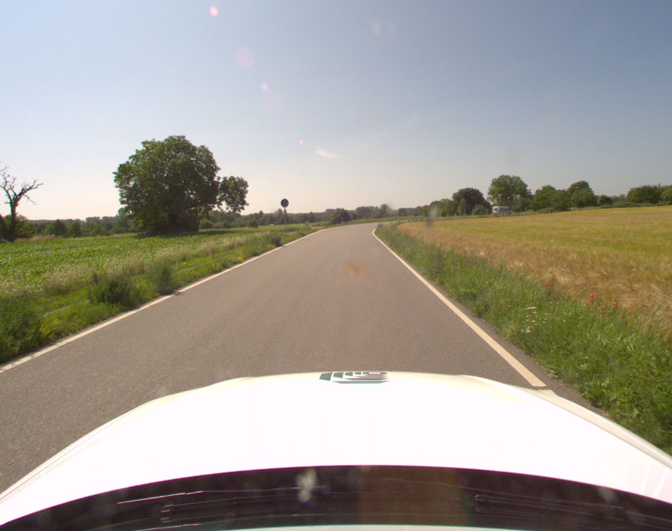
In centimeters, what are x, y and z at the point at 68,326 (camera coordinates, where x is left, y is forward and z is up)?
(375, 605, -83)

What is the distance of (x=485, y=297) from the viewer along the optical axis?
22.6ft

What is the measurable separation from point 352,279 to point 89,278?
929 cm

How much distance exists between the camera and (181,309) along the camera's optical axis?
7.22 meters

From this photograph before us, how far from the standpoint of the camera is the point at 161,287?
29.3 feet

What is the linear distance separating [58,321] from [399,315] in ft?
15.4

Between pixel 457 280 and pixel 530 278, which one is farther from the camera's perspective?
pixel 457 280

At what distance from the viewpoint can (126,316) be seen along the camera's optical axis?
22.8 feet

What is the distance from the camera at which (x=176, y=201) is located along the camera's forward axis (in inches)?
2235

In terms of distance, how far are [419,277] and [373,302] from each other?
3264 millimetres

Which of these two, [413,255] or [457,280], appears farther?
[413,255]

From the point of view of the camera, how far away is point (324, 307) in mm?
7054

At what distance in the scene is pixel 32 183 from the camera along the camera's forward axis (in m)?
58.7

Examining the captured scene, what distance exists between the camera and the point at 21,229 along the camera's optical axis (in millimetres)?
67200

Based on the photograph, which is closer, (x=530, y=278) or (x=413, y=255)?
(x=530, y=278)

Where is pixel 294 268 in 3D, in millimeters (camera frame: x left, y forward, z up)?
(1265, 12620, -71)

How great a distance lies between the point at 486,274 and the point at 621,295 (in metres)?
2.78

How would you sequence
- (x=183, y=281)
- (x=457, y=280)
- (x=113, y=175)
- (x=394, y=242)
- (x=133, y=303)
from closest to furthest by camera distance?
1. (x=133, y=303)
2. (x=457, y=280)
3. (x=183, y=281)
4. (x=394, y=242)
5. (x=113, y=175)

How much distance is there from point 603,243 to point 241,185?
183ft

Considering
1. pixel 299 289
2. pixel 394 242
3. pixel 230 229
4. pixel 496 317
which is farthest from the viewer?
pixel 230 229

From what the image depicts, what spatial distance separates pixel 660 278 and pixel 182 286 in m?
9.45

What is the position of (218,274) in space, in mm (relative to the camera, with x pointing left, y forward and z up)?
(3274, 11667, -209)

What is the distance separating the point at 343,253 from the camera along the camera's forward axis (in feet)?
56.5
